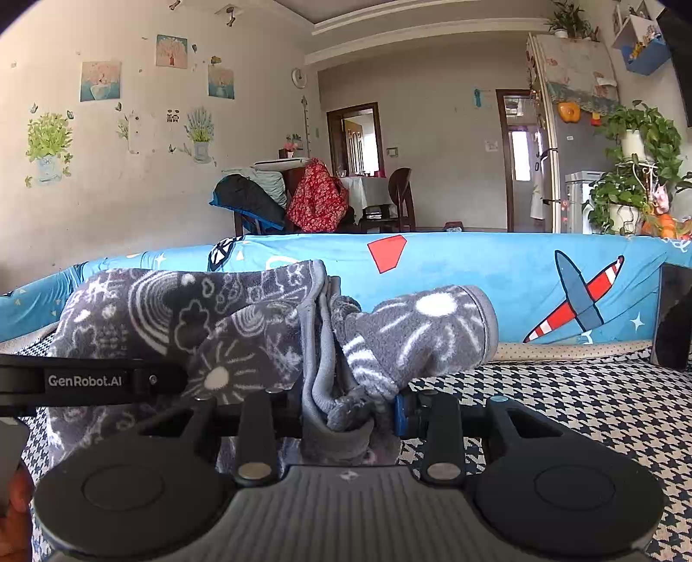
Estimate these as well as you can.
Prompt: Determine whether the spot at pixel (491, 40) is located at a distance greater than 5 m from the camera.
Response: no

Prompt: Give me the range from the camera to the spot at pixel (334, 62). (Unit: meters) Digits only.
Response: 3.12

Prompt: distance the blue cartoon-print throw at (475, 276) and the sofa seat at (584, 401)
(Unit: meters) Digits only.
Response: 0.24

